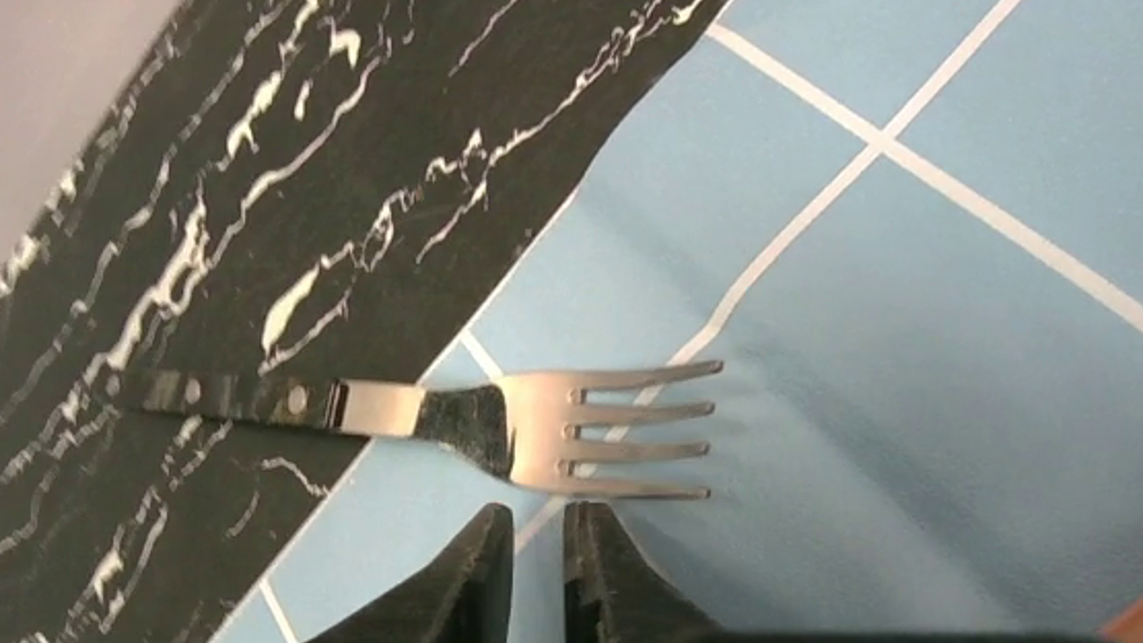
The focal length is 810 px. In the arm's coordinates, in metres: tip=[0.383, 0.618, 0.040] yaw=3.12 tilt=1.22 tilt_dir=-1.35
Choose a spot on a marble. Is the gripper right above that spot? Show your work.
Marble: at (367, 108)
Going straight down, the gripper lands at: (567, 524)
Offset right in the picture ≈ -0.061 m
Offset up in the picture ≈ 0.116 m
Picture right, in the arm's axes = (cos(yaw), sin(yaw)) = (cos(3.12), sin(3.12)) = (-1.000, 0.022)
Picture up, in the arm's axes = (-sin(yaw), cos(yaw)) = (-0.022, -1.000)
Move = offset right · picture right + offset up · picture up = -0.061 · (-1.000, 0.022) + 0.116 · (-0.022, -1.000) = (0.058, -0.117) m
New position = tip + move = (0.383, 0.618) + (0.058, -0.117) = (0.441, 0.501) m
Length of the move = √(0.058² + (-0.117)²) = 0.131 m
Lined up (within 0.02 m)? 0.131 ≥ 0.02, so no
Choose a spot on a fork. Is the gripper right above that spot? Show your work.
Fork: at (520, 423)
Going straight down, the gripper lands at: (567, 524)
Offset right in the picture ≈ -0.010 m
Offset up in the picture ≈ 0.021 m
Picture right, in the arm's axes = (cos(yaw), sin(yaw)) = (cos(3.12), sin(3.12)) = (-1.000, 0.022)
Picture up, in the arm's axes = (-sin(yaw), cos(yaw)) = (-0.022, -1.000)
Move = offset right · picture right + offset up · picture up = -0.010 · (-1.000, 0.022) + 0.021 · (-0.022, -1.000) = (0.010, -0.021) m
New position = tip + move = (0.383, 0.618) + (0.010, -0.021) = (0.393, 0.597) m
Length of the move = √(0.010² + (-0.021)²) = 0.023 m
Lined up (within 0.02 m)? 0.023 ≥ 0.02, so no
